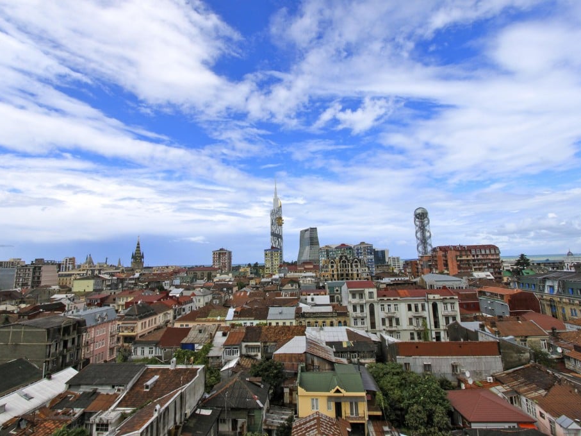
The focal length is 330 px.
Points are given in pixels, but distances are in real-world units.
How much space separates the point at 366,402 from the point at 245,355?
17.2m

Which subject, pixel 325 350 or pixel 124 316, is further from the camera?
pixel 124 316

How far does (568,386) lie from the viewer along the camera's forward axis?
24458 mm

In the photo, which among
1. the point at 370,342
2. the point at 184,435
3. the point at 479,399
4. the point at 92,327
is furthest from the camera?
the point at 92,327

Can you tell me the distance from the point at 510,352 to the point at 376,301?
19.1 m

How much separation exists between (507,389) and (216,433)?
23.9 metres

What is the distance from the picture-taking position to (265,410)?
1002 inches

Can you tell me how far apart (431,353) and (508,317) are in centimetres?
2039

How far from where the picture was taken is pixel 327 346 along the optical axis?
121 ft

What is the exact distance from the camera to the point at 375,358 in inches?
1421

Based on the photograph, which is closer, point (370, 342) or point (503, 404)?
point (503, 404)

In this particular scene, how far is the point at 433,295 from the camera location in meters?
47.4

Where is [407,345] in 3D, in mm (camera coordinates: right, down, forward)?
(12054, 13183, 33395)

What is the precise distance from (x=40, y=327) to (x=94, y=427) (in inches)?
982

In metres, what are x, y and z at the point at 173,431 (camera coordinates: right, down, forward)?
(-7.00, 12.86, 19.99)

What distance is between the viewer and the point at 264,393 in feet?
85.9

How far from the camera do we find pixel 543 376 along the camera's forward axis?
27.0 metres

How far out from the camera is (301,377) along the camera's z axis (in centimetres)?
2692

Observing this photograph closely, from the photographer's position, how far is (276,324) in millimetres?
47584

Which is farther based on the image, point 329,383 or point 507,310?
point 507,310

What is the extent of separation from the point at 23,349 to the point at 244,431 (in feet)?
105

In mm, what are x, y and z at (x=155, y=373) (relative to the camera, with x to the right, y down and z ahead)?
(-10214, 11850, 25357)

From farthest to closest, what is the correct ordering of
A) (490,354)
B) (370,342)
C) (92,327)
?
(92,327), (370,342), (490,354)
